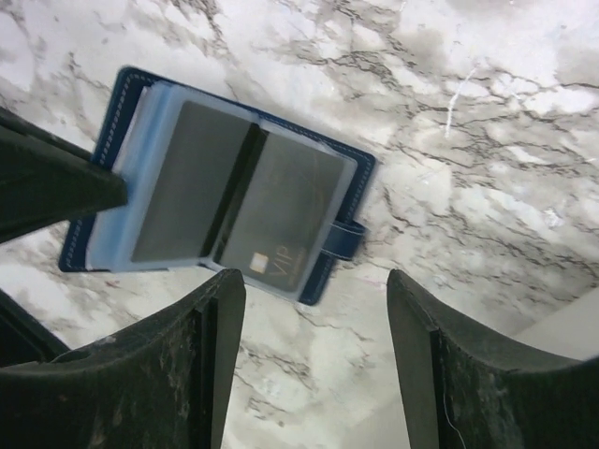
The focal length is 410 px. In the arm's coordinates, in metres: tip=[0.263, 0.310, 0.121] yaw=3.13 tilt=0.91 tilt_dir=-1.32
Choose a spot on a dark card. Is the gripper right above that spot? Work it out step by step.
Dark card: at (297, 184)
Where the gripper would land: (375, 255)
Gap right in the picture: about -0.038 m
Gap up in the picture: about 0.043 m
Picture right, in the arm's axes = (cos(yaw), sin(yaw)) = (cos(3.13), sin(3.13)) = (-1.000, 0.012)
Picture up, in the arm's axes = (-sin(yaw), cos(yaw)) = (-0.012, -1.000)
Move = gap right * picture right + gap up * picture up = -0.038 * (-1.000, 0.012) + 0.043 * (-0.012, -1.000) = (0.037, -0.043) m
Goal = tip + move = (0.263, 0.310) + (0.037, -0.043) = (0.300, 0.267) m
Distance to move = sqrt(0.037^2 + (-0.043)^2) = 0.057 m
Lined up (within 0.02 m)? 0.057 >= 0.02, so no
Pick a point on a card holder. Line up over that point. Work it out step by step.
Card holder: at (181, 238)
Where the gripper would land: (375, 255)
Gap right in the picture: about -0.092 m
Gap up in the picture: about 0.012 m
Picture right, in the arm's axes = (cos(yaw), sin(yaw)) = (cos(3.13), sin(3.13)) = (-1.000, 0.012)
Picture up, in the arm's axes = (-sin(yaw), cos(yaw)) = (-0.012, -1.000)
Move = gap right * picture right + gap up * picture up = -0.092 * (-1.000, 0.012) + 0.012 * (-0.012, -1.000) = (0.092, -0.013) m
Goal = tip + move = (0.263, 0.310) + (0.092, -0.013) = (0.355, 0.297) m
Distance to move = sqrt(0.092^2 + (-0.013)^2) = 0.093 m
Already lined up (within 0.02 m)? 0.093 >= 0.02, so no
